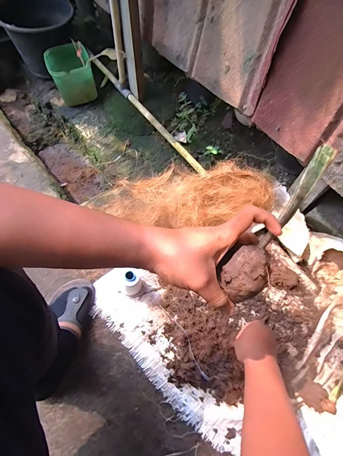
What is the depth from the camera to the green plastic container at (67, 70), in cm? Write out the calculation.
Opposite edges: (62, 45), (82, 104)
Physical span across the view ~ 23.9 cm
Apparent span = sqrt((82 - 62)**2 + (104 - 45)**2) = 62 px
Focal length ~ 270 px
Depth = focal length * physical span / apparent span = 270 * 23.9 / 62 = 104.1 cm
